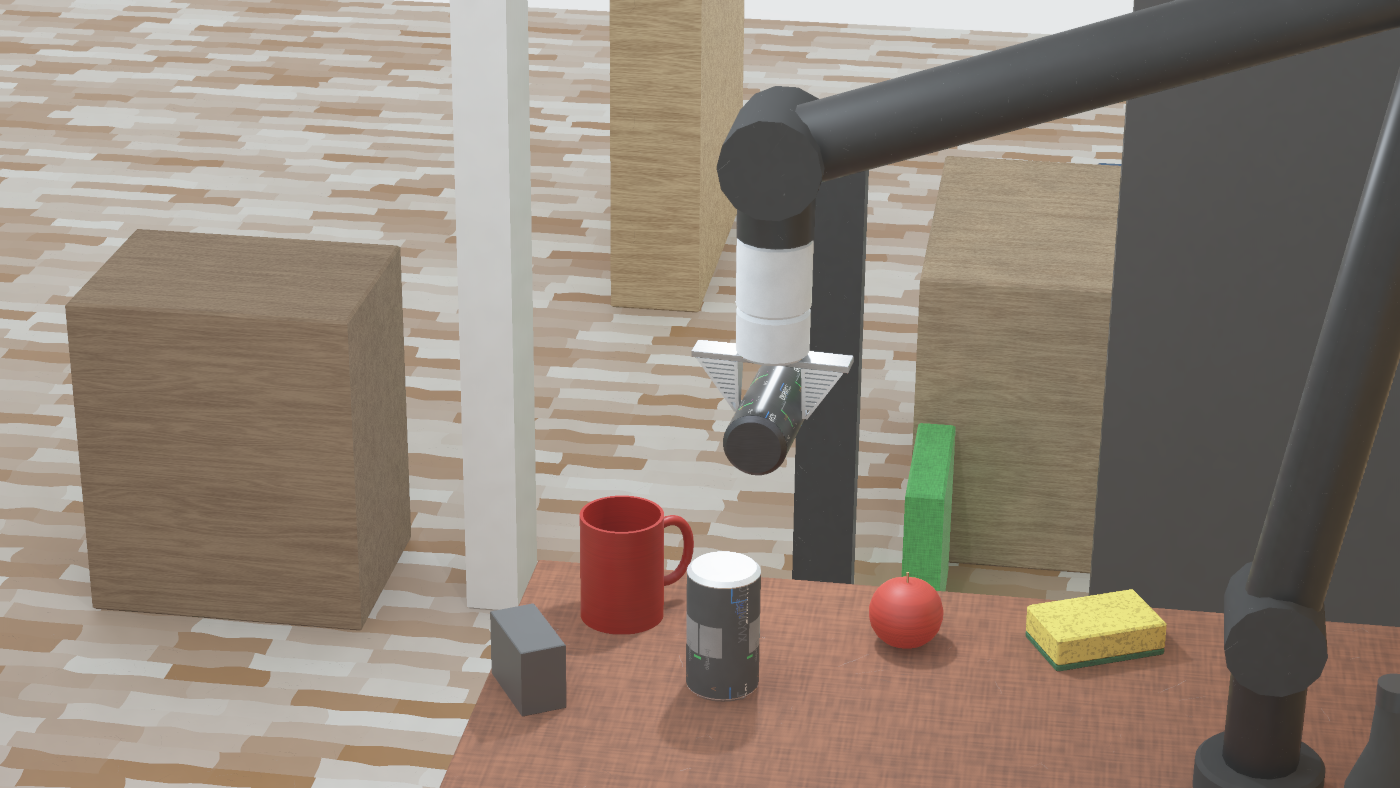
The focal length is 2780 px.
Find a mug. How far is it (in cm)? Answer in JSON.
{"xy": [626, 563], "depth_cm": 257.6}
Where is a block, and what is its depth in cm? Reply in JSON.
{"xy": [528, 659], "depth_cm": 244.7}
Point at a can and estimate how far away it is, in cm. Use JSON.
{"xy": [765, 421], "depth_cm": 222.8}
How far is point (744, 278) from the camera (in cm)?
222.7
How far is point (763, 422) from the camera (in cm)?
222.7
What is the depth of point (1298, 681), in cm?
226.4
